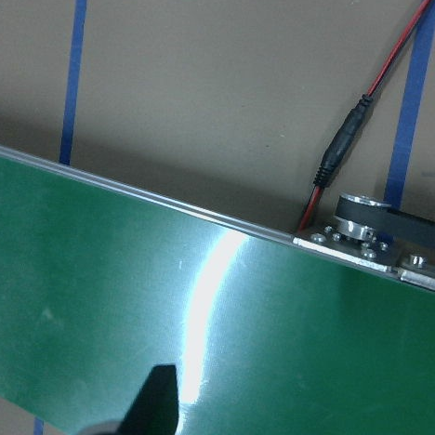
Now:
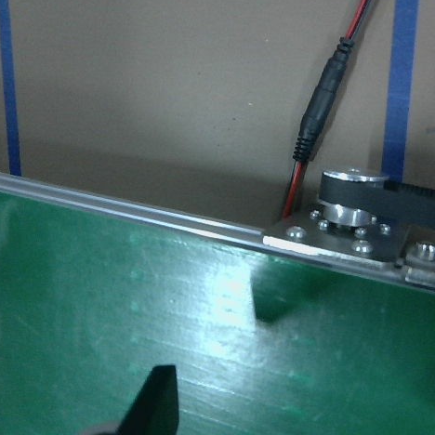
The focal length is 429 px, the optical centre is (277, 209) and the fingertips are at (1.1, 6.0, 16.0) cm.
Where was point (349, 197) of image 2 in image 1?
[360, 216]
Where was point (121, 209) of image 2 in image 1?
[172, 204]
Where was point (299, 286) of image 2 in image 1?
[317, 278]
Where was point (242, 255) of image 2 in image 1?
[275, 250]
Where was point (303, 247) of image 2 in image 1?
[324, 249]
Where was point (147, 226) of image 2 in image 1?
[196, 219]
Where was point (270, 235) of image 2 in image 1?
[299, 237]
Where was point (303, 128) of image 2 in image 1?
[325, 160]
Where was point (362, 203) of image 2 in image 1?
[370, 221]
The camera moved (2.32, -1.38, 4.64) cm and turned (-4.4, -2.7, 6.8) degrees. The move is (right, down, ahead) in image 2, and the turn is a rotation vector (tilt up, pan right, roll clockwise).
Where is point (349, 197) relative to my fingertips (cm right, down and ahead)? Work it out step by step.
Match in image 1: (360, 216)
Lens distortion: small
Corrected for the turn = (360, 216) rotated by (4.4, 2.7, -6.8) degrees = (380, 172)
Shift in x = 380 - 349 = 31 px
Pixels from centre = 380 - 277 = 103 px
Depth = (focal length · move right - pixels from centre · move ahead) / shift = (429 · 2.32 - 103 · 4.64) / 31 = (995.28 - 477.92) / 31 = 517.36 / 31 = 16.7 cm
Right of the camera = (x - centre x) · depth / focal length = (349 - 277) · 16.7 / 429 = 2.8 cm
Down from the camera = (y - centre y) · depth / focal length = (197 - 209) · 16.7 / 429 = -0.5 cm
Offset = (right, down, depth) - fingertips = (2.8, -0.5, 16.7) - (1.1, 6.0, 16.0) = (1.7, -6.5, 0.7) cm
Would closing now pinch that exact spot? no
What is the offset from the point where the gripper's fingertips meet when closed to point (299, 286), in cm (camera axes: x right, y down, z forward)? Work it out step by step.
Match in image 1: (317, 278)
Lens distortion: small
Corrected for the turn = (317, 278) rotated by (4.4, 2.7, -6.8) degrees = (343, 239)
Shift in y = 239 - 286 = -47 px
Pixels from centre = 239 - 209 = 30 px
Depth = (focal length · move down - pixels from centre · move ahead) / shift = (429 · (-1.38) - 30 · 4.64) / (-47) = (-592.02 - 139.2) / (-47) = -731.22 / (-47) = 15.6 cm
Right of the camera = (x - centre x) · depth / focal length = (299 - 277) · 15.6 / 429 = 0.8 cm
Down from the camera = (y - centre y) · depth / focal length = (286 - 209) · 15.6 / 429 = 2.8 cm
Offset = (right, down, depth) - fingertips = (0.8, 2.8, 15.6) - (1.1, 6.0, 16.0) = (-0.3, -3.2, -0.4) cm
Would closing now pinch that exact spot? no
